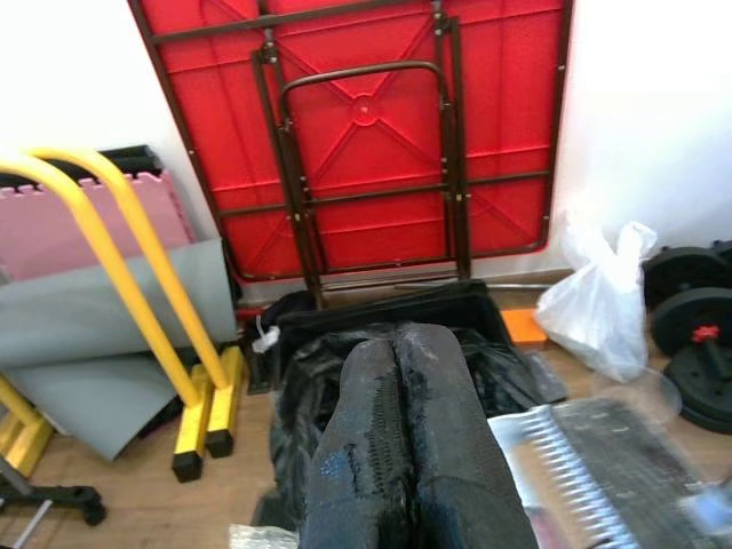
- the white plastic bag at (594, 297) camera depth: 1.146m.
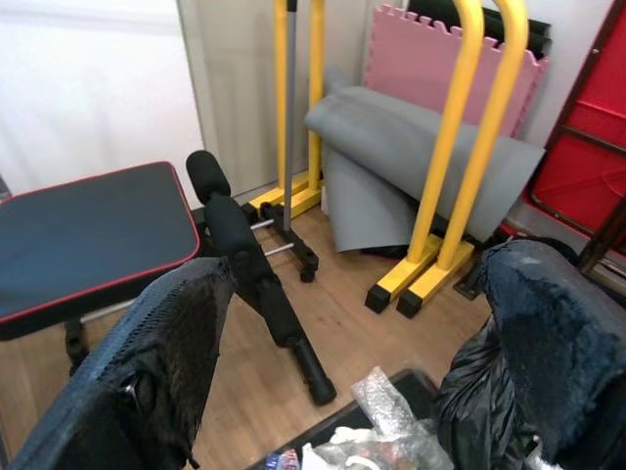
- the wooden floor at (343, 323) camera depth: 1.052m.
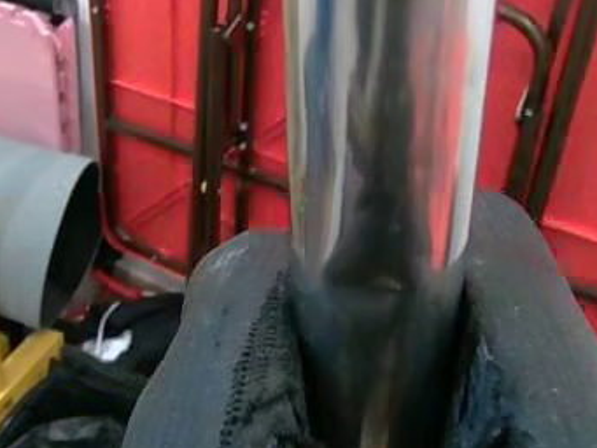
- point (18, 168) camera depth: 1.037m.
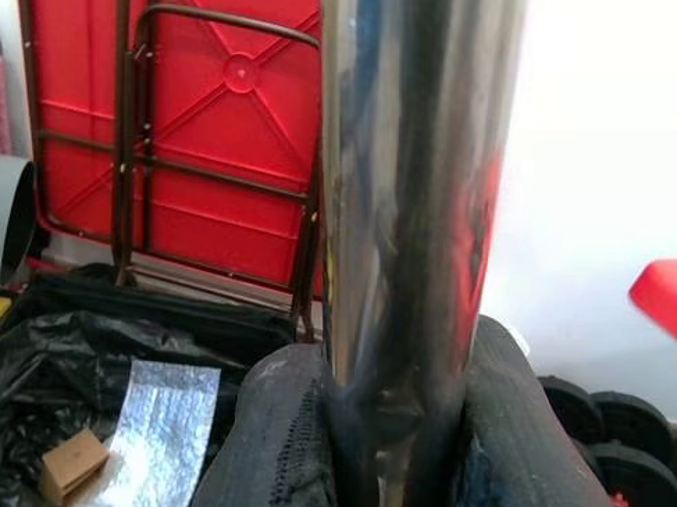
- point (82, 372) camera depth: 0.919m.
